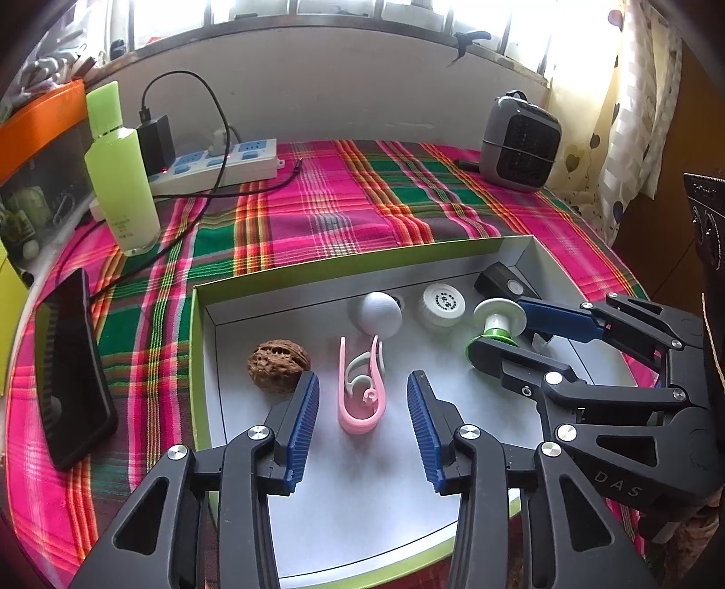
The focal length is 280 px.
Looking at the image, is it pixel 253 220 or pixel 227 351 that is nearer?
pixel 227 351

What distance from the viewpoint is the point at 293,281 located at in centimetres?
14.6

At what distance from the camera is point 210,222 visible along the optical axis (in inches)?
8.43

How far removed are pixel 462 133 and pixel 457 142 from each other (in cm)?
2.4

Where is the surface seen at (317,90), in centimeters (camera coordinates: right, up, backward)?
(-7.5, 36.1, -35.6)

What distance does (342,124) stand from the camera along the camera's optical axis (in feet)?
1.37

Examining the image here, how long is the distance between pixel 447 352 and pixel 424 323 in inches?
0.87

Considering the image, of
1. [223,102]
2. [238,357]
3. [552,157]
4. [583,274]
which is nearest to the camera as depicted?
[238,357]

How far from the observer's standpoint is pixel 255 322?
15.5cm

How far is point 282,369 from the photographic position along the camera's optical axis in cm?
11.7

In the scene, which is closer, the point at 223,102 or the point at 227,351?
the point at 227,351

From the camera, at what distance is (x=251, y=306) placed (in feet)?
0.49

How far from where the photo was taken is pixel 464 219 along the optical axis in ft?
0.83

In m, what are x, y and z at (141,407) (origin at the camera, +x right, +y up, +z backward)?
(-0.125, -0.056, -0.114)

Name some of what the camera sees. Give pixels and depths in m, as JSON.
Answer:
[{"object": "pink-and-green plaid cloth", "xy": [326, 209], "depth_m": 0.240}, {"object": "pale inner clip", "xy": [358, 379], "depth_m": 0.127}, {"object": "brown wrinkled walnut", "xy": [278, 366], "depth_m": 0.117}, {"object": "white foam-like ball", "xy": [374, 314], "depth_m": 0.144}, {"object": "white round screw cap", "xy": [443, 305], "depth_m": 0.154}]

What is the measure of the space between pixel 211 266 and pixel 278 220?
0.224ft

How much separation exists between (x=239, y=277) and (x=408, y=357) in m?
0.10

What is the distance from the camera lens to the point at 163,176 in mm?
228
